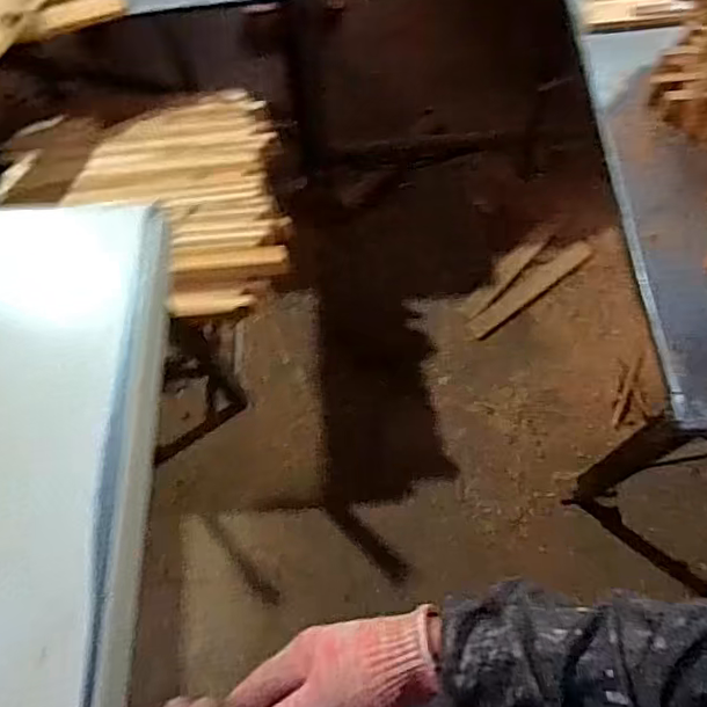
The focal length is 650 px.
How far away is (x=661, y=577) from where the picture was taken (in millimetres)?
1287

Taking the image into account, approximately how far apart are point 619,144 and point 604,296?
1.985 feet

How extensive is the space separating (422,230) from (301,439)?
0.672m

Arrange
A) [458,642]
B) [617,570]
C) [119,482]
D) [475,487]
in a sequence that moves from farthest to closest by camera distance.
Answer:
[475,487]
[617,570]
[119,482]
[458,642]

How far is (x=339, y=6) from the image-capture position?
160.9 cm

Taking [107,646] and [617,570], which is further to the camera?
[617,570]

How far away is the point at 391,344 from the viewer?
1.791m

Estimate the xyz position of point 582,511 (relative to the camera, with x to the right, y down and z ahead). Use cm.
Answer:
(49.6, 34.3, 140.6)

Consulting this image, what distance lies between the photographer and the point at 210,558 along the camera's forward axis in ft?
4.722

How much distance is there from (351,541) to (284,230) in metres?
0.709

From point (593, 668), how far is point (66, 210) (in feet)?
3.543

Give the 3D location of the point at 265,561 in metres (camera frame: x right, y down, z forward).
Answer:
(-0.194, 0.461, 1.436)

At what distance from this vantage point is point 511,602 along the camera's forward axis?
454mm

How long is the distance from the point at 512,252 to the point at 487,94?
401 millimetres

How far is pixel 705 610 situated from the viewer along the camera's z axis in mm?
408

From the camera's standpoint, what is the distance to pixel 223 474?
4.915 ft

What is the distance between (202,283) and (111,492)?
23.28 inches

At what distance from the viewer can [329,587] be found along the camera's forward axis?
139.7 centimetres

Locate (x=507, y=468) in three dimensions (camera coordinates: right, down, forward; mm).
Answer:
(347, 261, 1467)

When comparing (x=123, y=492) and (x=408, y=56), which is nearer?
(x=123, y=492)

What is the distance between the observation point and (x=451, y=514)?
1468mm

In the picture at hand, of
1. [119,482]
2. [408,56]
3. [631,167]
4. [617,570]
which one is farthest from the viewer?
[408,56]

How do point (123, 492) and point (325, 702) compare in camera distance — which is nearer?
point (325, 702)
